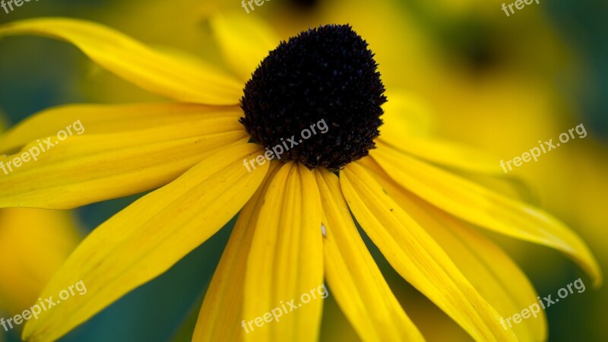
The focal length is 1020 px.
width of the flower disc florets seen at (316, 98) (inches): 0.6
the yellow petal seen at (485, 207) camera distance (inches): 4.6
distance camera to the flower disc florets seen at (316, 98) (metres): 0.107
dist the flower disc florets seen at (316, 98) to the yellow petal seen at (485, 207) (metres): 0.025
